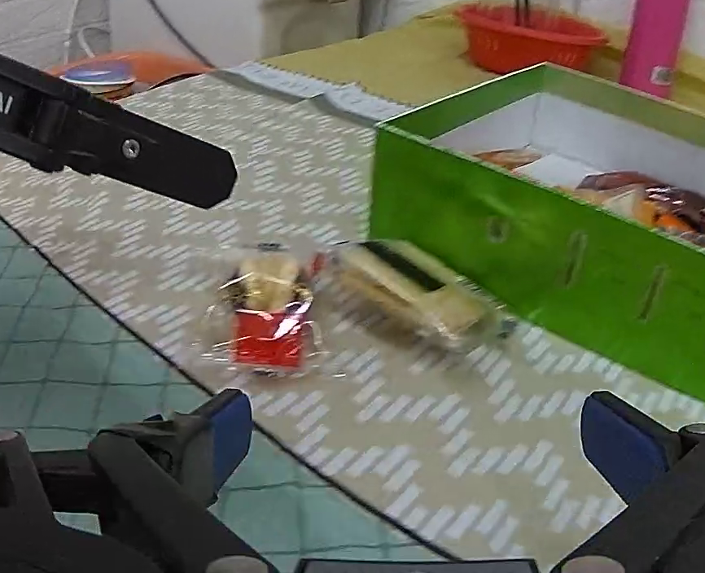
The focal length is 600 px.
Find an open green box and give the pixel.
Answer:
(663, 289)

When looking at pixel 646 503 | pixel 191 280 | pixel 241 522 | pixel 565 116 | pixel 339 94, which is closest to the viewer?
pixel 646 503

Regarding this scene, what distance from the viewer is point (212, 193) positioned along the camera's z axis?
0.568 ft

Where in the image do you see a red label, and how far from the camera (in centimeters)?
(266,342), 23.5 centimeters

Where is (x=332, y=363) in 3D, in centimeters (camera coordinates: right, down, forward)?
(-0.8, 3.2, 25.2)

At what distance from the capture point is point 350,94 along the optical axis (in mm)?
522

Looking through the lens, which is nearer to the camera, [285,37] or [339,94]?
[339,94]

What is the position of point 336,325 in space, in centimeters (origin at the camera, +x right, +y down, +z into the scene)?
(-0.7, 1.7, 27.2)

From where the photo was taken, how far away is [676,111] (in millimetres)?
368

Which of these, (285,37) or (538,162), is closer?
(538,162)

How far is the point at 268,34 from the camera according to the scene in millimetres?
753

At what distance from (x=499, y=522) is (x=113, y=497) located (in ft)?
0.494

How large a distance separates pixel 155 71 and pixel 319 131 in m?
0.478

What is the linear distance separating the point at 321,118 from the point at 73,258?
24.6 centimetres

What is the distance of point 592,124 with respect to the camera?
0.414 meters

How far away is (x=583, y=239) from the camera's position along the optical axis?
23.9cm

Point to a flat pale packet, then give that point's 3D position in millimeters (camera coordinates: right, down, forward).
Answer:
(417, 296), at (26, 4, 243)

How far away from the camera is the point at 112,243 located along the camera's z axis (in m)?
0.316

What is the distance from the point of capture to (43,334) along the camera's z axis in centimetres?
25.5

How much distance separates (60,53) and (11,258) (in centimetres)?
86.9
